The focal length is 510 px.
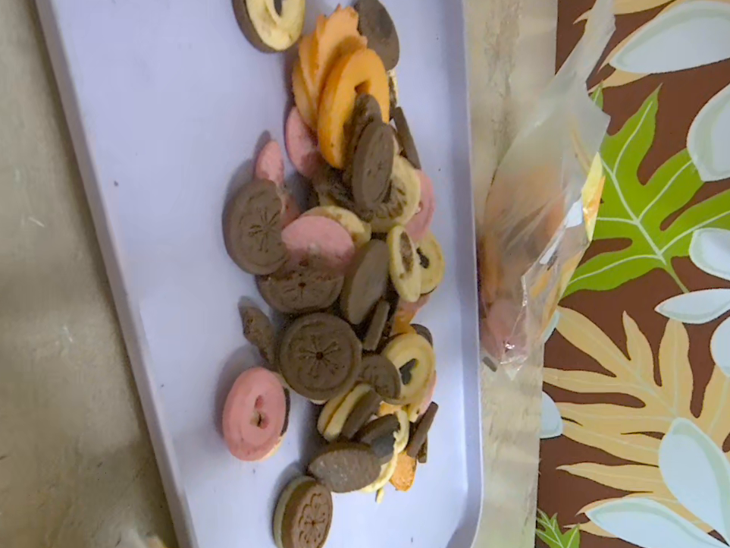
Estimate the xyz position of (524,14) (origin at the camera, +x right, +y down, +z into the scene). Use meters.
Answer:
(0.127, -0.207, 0.513)

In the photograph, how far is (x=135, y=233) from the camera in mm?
133

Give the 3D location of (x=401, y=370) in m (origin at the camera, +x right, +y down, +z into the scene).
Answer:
(0.014, 0.039, 0.232)

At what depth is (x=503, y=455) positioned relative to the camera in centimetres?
53.2

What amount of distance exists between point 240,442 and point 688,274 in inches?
24.59

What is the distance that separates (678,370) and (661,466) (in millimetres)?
109

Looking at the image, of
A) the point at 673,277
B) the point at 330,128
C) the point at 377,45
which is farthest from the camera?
the point at 673,277

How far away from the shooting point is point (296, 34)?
18.5 centimetres

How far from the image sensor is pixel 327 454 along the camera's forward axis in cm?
20.8

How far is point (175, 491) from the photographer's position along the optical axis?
13.6cm

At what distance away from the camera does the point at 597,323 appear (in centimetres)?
70.6

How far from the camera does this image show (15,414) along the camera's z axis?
0.342 ft

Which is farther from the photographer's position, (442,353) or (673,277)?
(673,277)

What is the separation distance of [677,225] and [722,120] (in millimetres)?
100

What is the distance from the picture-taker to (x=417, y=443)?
11.54 inches

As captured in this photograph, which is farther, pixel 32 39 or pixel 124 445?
pixel 124 445

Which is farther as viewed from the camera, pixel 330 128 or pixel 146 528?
pixel 330 128

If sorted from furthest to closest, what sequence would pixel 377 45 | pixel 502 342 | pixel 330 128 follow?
1. pixel 502 342
2. pixel 377 45
3. pixel 330 128

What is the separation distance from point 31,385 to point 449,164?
28.5 cm

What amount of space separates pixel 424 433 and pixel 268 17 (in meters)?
0.214

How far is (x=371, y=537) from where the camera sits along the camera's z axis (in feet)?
0.899

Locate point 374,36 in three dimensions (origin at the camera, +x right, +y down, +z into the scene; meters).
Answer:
(0.001, -0.096, 0.241)

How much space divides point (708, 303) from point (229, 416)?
634mm
